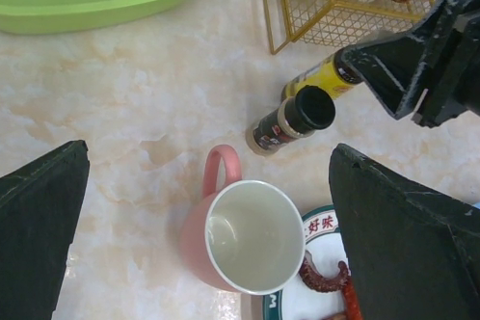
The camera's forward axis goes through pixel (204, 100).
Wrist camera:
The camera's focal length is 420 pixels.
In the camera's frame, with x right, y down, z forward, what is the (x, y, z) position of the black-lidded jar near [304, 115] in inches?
[3.4, 0.5, 14.1]
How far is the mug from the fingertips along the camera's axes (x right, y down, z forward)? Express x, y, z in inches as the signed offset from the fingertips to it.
[1.3, 4.1, 9.1]
